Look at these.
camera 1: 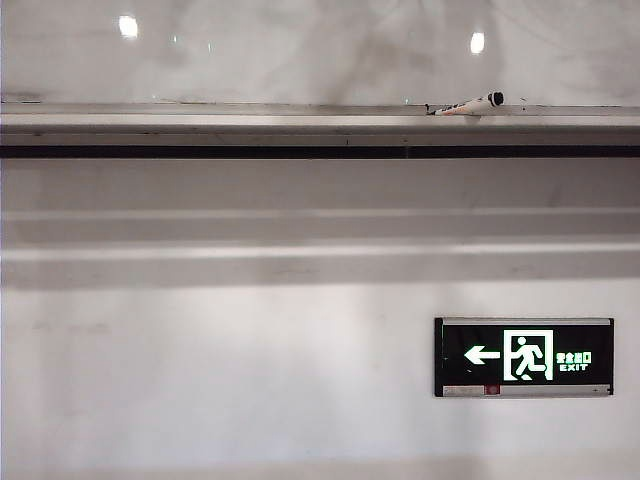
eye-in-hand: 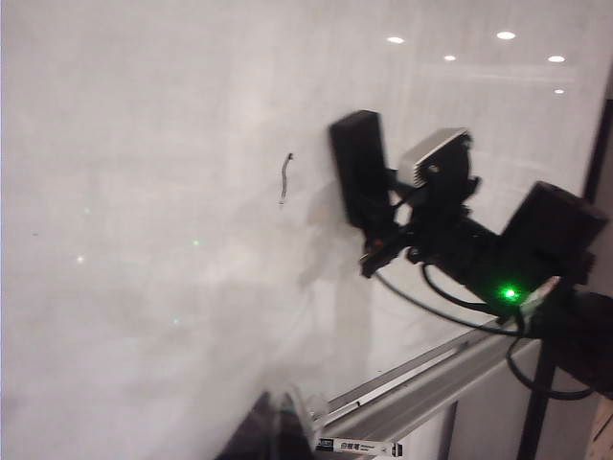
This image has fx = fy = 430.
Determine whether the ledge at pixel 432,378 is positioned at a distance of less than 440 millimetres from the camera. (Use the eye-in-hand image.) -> No.
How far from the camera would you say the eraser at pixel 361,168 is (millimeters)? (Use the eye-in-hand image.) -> 461
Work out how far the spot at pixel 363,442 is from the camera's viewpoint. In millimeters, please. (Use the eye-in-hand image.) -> 537
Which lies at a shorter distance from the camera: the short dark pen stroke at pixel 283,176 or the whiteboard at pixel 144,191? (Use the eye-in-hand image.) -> whiteboard
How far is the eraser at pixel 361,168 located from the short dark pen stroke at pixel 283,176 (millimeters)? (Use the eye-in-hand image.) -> 87
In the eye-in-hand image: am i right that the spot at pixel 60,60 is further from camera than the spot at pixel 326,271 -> No.
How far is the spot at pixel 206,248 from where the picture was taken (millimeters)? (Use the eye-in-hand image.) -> 393
